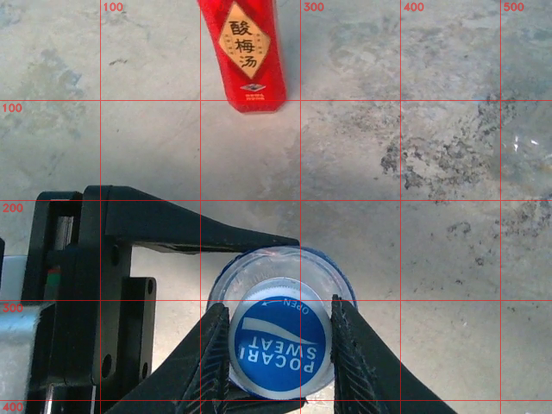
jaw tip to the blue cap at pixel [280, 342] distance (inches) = 0.3
